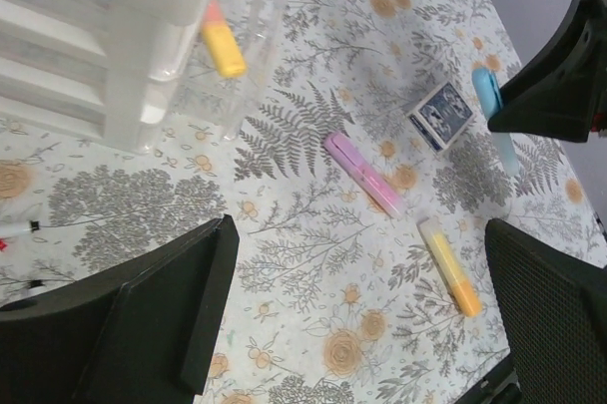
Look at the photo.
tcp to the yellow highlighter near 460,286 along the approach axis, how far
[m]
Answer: About 0.127 m, forward only.
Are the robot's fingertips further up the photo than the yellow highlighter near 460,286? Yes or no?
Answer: Yes.
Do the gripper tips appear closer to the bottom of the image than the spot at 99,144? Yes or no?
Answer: Yes.
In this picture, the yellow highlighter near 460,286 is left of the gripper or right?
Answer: From what I can see, right.
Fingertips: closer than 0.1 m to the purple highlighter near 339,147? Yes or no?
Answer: No.
